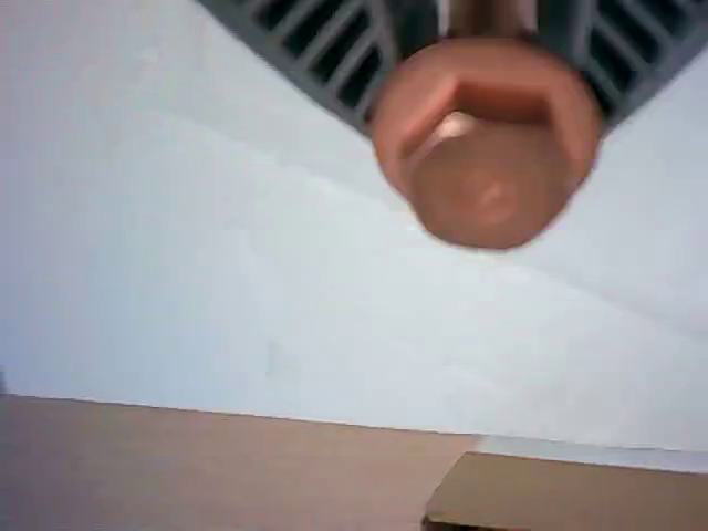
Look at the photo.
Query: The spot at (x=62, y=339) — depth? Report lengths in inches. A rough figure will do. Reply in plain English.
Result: From the lens, the spot at (x=62, y=339) is about 11 inches away.
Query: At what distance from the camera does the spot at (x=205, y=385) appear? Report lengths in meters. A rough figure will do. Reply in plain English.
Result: From where the picture was taken, the spot at (x=205, y=385) is about 0.29 meters away.
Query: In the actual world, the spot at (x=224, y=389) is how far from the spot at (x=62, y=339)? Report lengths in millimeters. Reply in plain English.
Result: The distance from the spot at (x=224, y=389) to the spot at (x=62, y=339) is 90 millimeters.
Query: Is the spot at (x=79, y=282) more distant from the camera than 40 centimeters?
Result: Nope.
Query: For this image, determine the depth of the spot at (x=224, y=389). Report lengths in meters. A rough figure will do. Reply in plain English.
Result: The camera sees the spot at (x=224, y=389) at a depth of 0.29 meters.
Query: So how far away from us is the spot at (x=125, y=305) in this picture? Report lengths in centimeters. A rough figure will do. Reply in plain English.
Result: The spot at (x=125, y=305) sits 29 centimeters from the camera.
